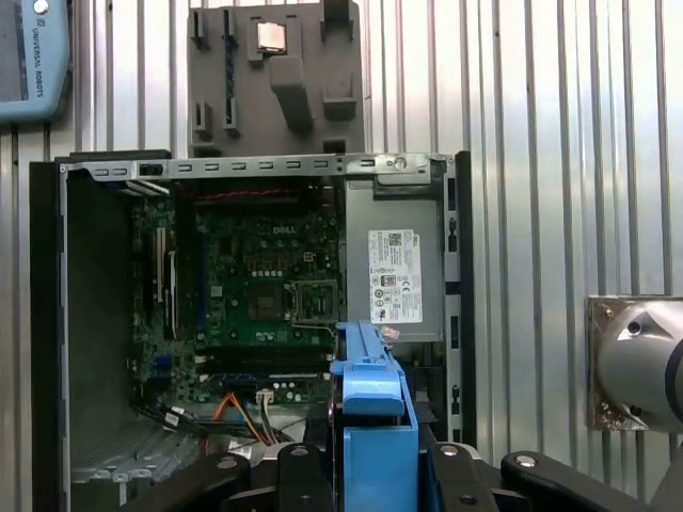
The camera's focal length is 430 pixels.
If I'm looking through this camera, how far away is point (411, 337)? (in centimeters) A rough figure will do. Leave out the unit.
35

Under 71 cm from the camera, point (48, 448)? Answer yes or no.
Yes.

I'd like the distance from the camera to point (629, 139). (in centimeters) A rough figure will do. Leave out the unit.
51

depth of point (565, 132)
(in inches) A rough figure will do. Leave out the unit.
20

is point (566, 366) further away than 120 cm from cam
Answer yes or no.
No.

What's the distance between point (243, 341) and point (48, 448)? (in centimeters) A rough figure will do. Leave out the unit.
21

